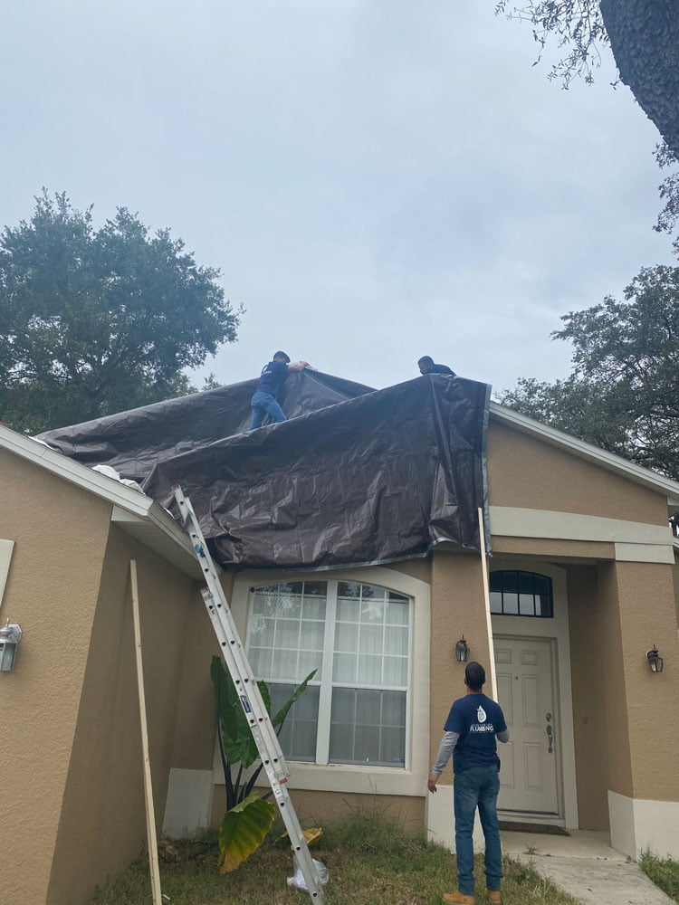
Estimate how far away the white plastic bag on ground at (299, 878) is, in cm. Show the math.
Endpoints: (287, 879), (328, 879)
True span ≈ 34.1 cm
Span in pixels = 328 - 287 = 41 px
Focal length ≈ 640 px
Distance = focal length * true span / span in pixels = 640 * 34.1 / 41 = 532.3 cm
